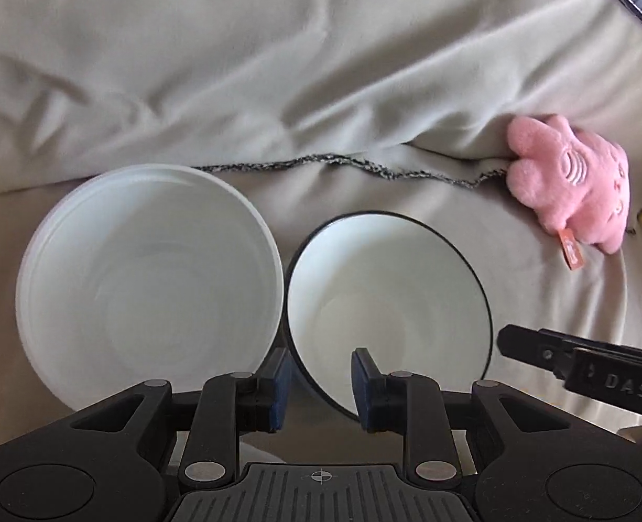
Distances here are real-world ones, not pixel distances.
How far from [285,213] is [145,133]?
144mm

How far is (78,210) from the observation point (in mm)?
192

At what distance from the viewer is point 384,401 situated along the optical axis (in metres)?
0.103

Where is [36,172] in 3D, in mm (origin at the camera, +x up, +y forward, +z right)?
(80, 278, -254)

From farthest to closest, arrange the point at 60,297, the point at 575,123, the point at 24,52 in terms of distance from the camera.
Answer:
the point at 575,123, the point at 24,52, the point at 60,297

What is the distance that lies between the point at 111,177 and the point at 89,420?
171 millimetres

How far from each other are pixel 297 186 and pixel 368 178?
73 millimetres

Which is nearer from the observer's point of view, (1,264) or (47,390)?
(47,390)

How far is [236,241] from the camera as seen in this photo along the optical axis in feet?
0.728

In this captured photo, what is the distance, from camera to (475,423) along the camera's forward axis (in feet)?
0.278

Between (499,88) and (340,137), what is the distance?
173 millimetres

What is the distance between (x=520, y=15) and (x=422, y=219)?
0.723 ft

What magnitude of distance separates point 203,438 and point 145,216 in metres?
0.194

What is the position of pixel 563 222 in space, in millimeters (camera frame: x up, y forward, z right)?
(47, 406, 291)

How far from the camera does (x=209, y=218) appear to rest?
0.229 meters

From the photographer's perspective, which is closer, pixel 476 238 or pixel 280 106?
pixel 280 106

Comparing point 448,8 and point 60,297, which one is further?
point 448,8

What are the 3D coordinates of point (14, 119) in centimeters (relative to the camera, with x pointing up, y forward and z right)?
(13.5, 27.1, -29.1)

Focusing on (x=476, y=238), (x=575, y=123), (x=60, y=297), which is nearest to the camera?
(x=60, y=297)

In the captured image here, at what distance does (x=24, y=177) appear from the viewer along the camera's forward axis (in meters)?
0.275

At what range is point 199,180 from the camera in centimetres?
21.6

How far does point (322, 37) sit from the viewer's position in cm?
27.8

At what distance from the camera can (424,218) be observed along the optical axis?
362 mm
